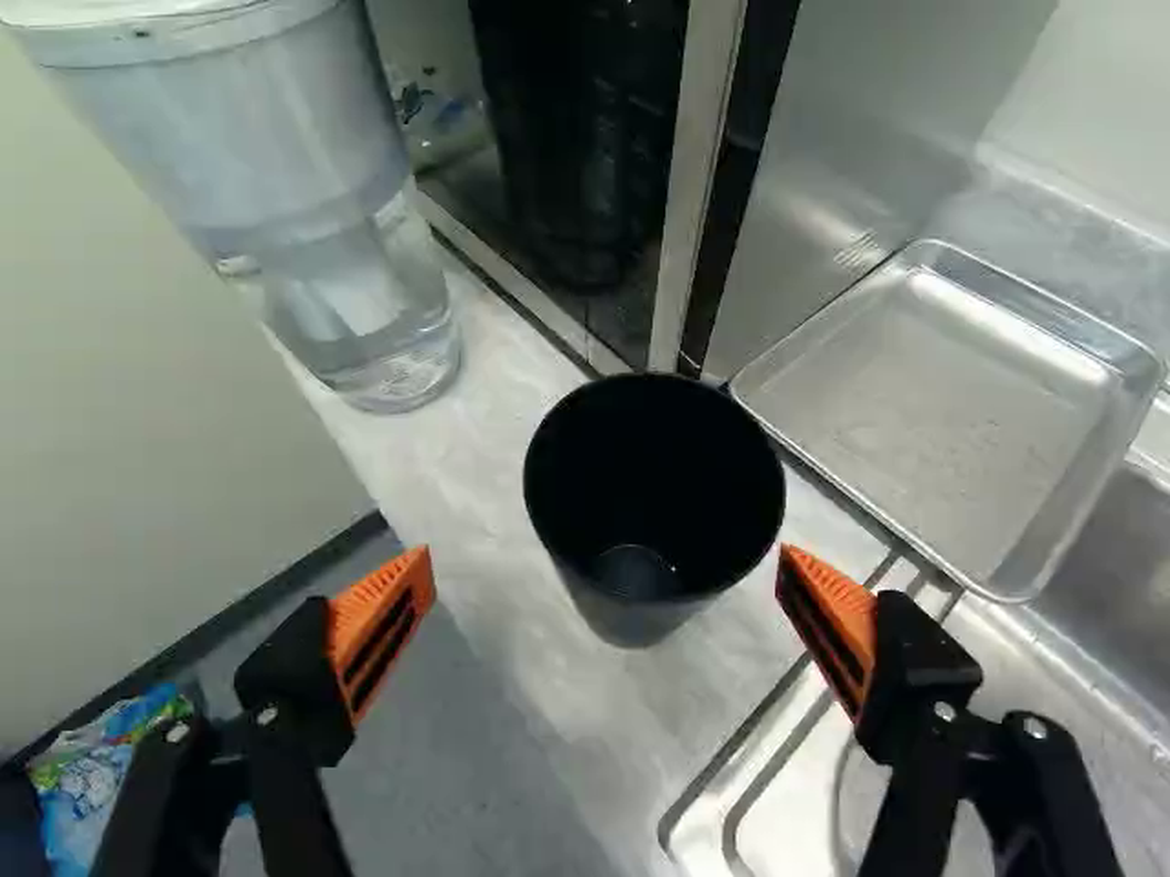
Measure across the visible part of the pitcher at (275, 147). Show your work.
Real size ≈ 12.7 cm
Edge pixels: (181, 231), (377, 58)
Size in pixels = √((377 - 181)² + (231 - 58)²) = 261 px
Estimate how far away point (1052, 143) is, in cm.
36.4
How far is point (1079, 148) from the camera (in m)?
0.353
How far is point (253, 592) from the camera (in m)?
1.052
